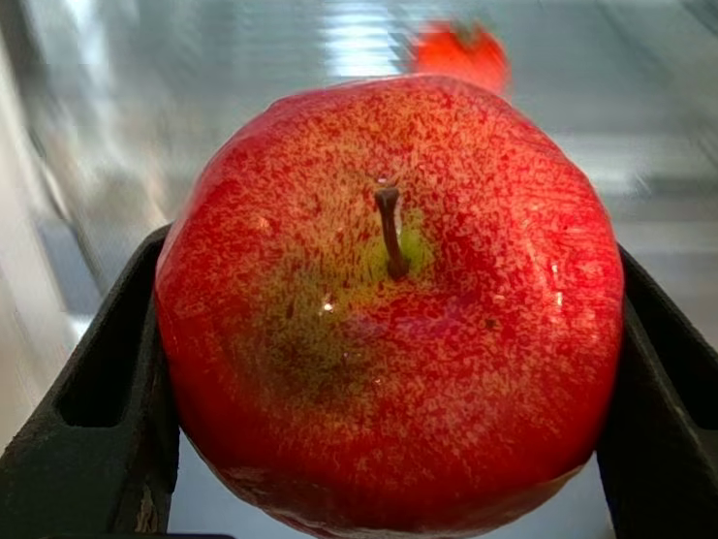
The depth of the surface at (628,122) is 48.6 cm.
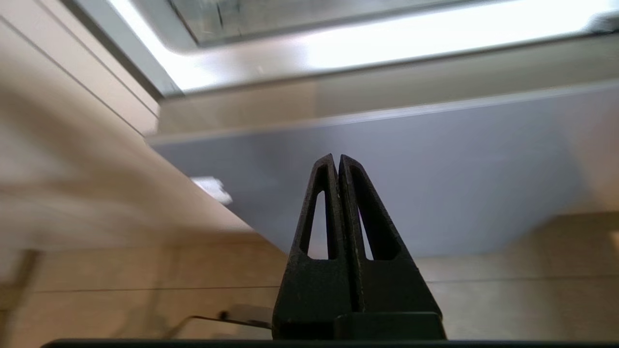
The depth of the surface at (448,219) is 62.9 cm.
